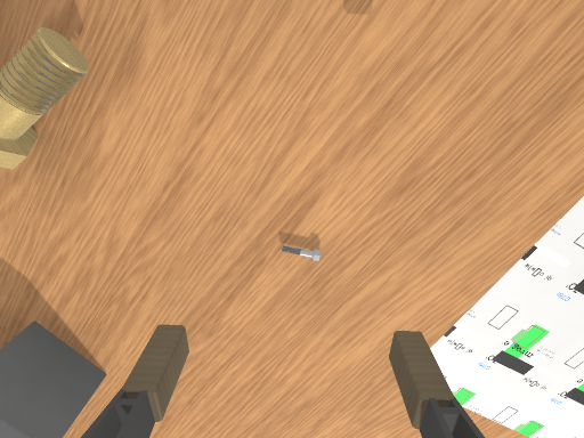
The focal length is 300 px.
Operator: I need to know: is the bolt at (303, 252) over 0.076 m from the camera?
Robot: yes
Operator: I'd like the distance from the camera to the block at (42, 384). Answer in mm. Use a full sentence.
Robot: In this image, the depth of the block at (42, 384) is roughly 182 mm.
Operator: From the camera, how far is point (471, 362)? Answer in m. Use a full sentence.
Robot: Relative to the camera, point (471, 362) sits at a depth of 0.199 m.
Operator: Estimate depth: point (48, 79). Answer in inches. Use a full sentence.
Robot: Measured from the camera, point (48, 79) is 4.7 in away.
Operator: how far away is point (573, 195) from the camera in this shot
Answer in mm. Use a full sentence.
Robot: The range from the camera to point (573, 195) is 153 mm.
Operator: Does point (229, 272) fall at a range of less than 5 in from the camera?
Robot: no
